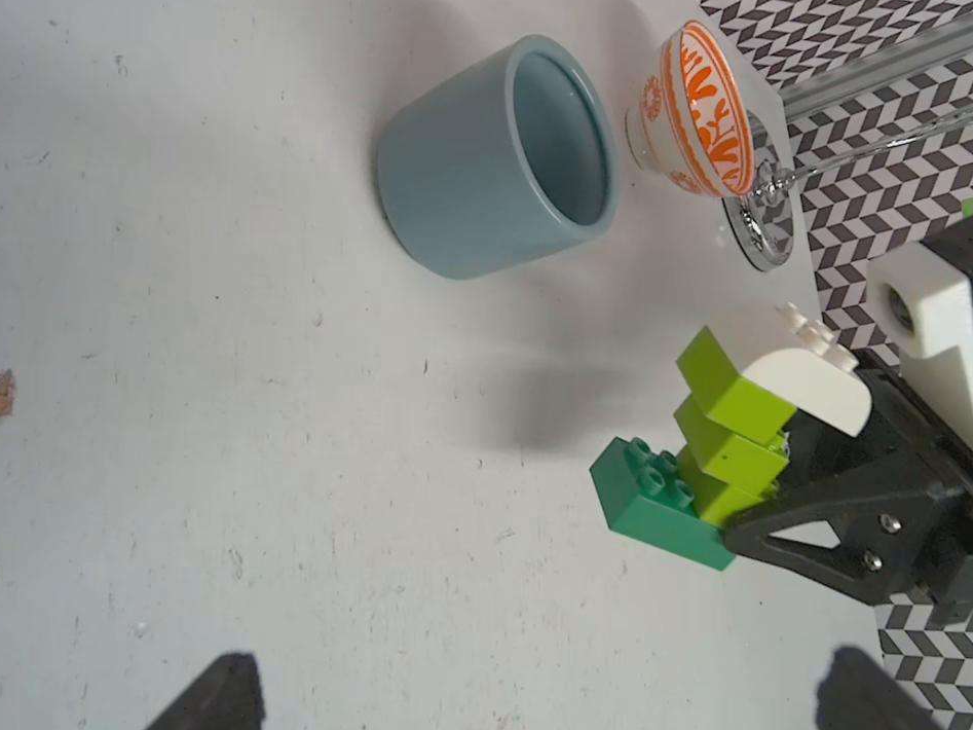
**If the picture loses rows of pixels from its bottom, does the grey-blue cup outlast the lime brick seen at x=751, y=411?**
Yes.

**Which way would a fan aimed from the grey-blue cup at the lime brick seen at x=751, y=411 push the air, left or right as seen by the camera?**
Right.

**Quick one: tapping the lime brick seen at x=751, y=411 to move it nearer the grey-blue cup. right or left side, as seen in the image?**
Right.

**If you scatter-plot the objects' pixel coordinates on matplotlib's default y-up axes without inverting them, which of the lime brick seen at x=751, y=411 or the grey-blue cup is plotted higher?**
The lime brick.

